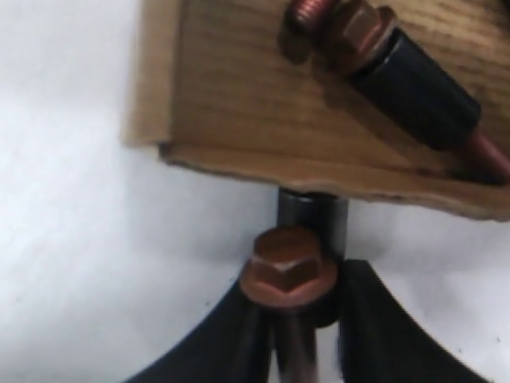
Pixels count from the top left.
From this photo, how wide is the bolt?
0.018 m
what's the real distance the bolt at (288,278) to the cardboard box at (227,112)
[1] 0.084 m
[2] 0.042 m
[2] 0.042 m
